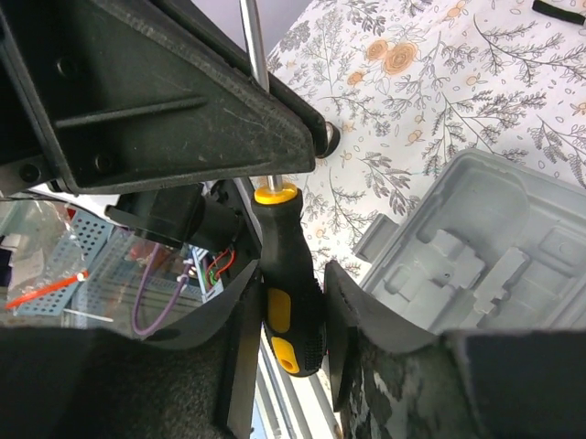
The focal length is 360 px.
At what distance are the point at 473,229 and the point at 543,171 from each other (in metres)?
0.062

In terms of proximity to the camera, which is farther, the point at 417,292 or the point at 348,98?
the point at 348,98

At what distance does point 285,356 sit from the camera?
0.447ft

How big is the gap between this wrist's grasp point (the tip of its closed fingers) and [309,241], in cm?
23.6

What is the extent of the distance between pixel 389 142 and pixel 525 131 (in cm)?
11.8

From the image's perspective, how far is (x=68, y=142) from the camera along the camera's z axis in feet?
0.365

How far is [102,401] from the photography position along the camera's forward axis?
0.098 feet

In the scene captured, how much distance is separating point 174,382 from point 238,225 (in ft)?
1.388

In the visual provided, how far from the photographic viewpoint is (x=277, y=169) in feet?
0.346

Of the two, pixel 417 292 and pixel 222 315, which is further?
pixel 417 292

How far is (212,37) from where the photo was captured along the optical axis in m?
0.108

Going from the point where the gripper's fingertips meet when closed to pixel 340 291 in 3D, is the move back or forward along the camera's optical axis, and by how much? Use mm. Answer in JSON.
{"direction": "back", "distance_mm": 45}

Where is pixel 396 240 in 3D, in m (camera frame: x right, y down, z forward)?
(0.081, 0.014, 0.291)

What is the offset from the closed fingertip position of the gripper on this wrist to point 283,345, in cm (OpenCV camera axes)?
(-0.4, 2.7, -1.6)

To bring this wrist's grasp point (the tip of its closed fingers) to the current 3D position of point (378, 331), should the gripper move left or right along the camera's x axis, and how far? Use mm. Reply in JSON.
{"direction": "right", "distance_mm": 18}

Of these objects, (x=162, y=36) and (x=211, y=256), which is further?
(x=211, y=256)

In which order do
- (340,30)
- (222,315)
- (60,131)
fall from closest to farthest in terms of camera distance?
(222,315) < (60,131) < (340,30)

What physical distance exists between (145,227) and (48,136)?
0.260 m

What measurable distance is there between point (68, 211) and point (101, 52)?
2.306 feet

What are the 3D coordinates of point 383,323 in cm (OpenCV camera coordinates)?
(2.0, 2.3, 8.2)

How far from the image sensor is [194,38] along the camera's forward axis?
0.102 metres

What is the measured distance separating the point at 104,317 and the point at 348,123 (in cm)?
65.3

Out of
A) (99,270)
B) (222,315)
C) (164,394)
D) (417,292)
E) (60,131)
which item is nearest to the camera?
(164,394)

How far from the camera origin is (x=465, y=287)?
251mm

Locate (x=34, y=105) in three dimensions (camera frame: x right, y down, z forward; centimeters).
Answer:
(-7.8, -3.5, 10.6)

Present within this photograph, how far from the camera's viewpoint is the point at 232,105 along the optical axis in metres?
0.101

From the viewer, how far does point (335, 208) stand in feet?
1.233
